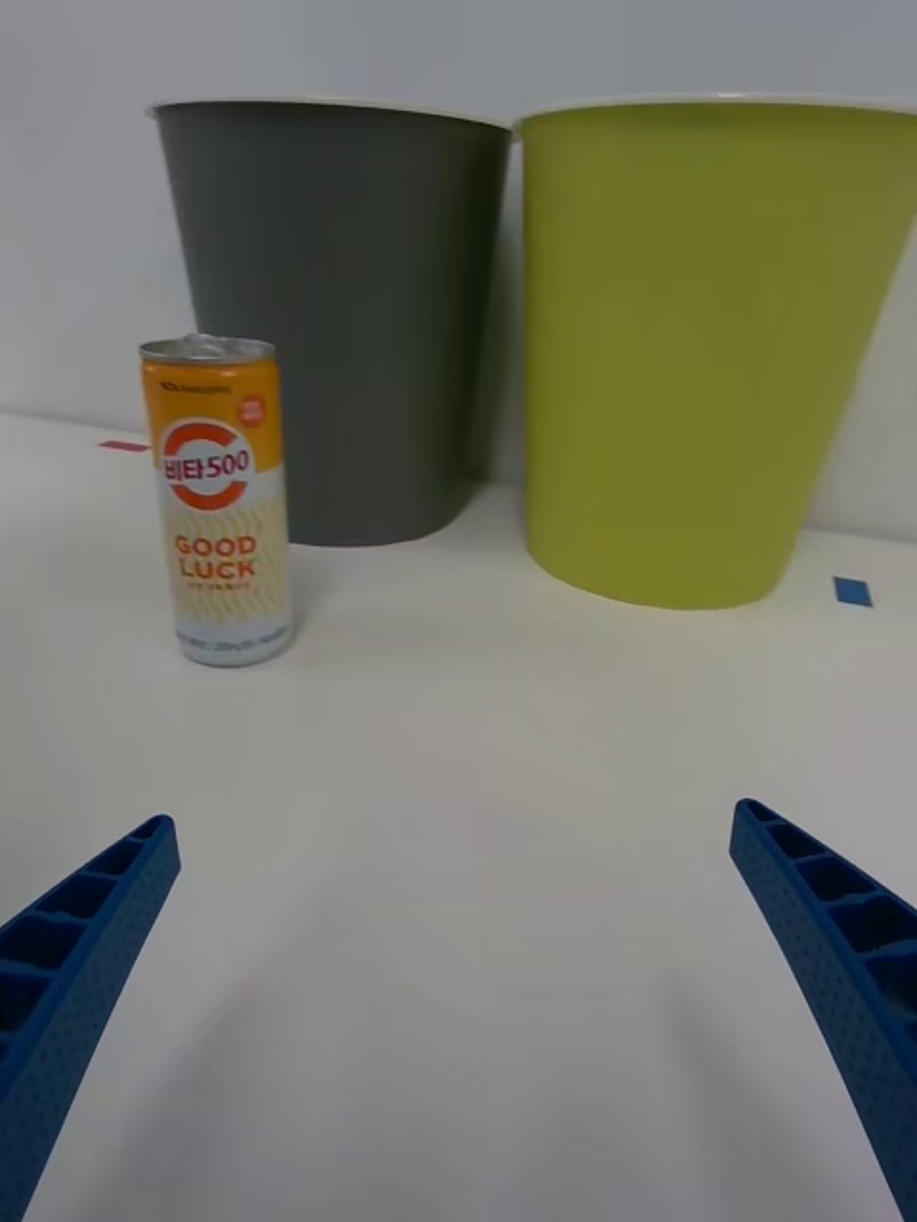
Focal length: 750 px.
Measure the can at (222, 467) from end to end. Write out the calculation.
True size: about 13.9 cm
Edges: (204, 334), (249, 663)
Apparent size = sqrt((249 - 204)^2 + (663 - 334)^2) = 332 px
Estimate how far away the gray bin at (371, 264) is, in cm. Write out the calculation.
True size: about 22.5 cm
Edges: (320, 543), (332, 104)
Apparent size = sqrt((332 - 320)^2 + (543 - 104)^2) = 439 px
Depth = focal length * true size / apparent size = 750 * 22.5 / 439 = 38.4 cm
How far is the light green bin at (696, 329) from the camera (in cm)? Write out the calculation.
True size: about 23.2 cm
Edges: (718, 100), (718, 606)
Apparent size = 606 - 100 = 506 px
Depth = focal length * true size / apparent size = 750 * 23.2 / 506 = 34.4 cm
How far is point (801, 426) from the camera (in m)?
0.36
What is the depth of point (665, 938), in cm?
21.7
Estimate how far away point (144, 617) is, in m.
0.37
